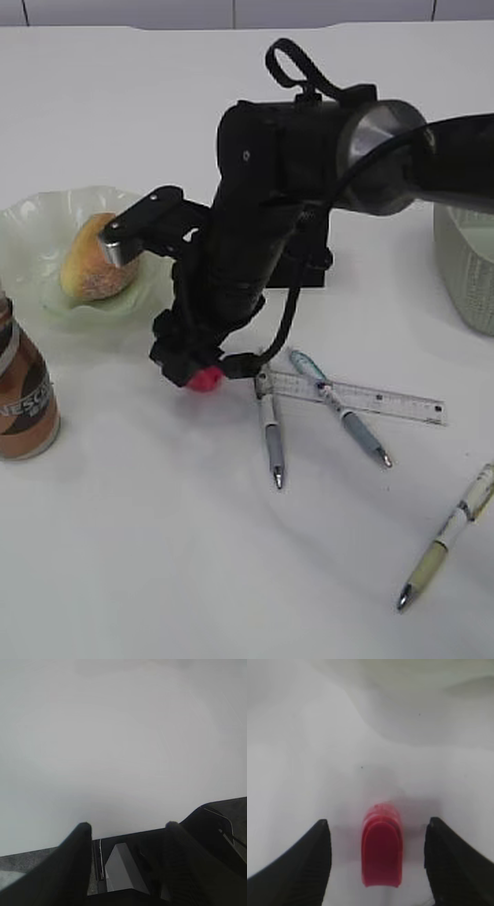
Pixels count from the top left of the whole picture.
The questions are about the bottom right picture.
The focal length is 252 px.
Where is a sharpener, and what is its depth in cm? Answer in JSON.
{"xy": [382, 852], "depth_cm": 11.4}
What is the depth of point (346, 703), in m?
0.148
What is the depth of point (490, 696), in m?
0.144
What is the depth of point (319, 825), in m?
0.108
